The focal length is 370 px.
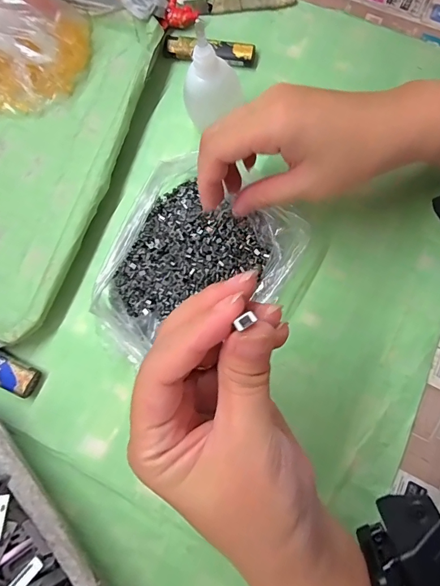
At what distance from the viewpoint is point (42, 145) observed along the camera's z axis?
30.9cm

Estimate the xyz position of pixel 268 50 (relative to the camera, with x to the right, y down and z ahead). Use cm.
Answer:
(4.4, -21.6, 29.2)

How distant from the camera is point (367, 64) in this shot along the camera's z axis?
0.923ft

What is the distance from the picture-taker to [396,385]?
26.0cm

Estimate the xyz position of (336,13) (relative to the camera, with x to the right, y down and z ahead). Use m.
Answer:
(0.106, -0.253, 0.286)

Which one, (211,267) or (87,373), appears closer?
(211,267)

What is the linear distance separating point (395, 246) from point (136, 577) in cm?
27.5

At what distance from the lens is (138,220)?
26.2 cm

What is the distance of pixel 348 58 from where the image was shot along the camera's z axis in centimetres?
28.4

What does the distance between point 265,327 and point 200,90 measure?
7.44 inches

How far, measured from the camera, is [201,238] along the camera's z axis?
271 mm

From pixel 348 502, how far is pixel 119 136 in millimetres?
303

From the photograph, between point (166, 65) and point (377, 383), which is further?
point (166, 65)

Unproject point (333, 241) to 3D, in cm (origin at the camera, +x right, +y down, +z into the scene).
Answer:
(8.7, -4.1, 27.0)

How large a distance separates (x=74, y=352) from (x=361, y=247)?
22.6 cm

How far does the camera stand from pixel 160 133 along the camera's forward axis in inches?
11.76

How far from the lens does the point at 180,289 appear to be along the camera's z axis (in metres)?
0.265

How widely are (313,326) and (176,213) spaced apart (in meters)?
0.131

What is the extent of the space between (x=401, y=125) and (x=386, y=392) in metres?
0.178

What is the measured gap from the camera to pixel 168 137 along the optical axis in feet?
0.981

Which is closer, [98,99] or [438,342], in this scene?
[438,342]
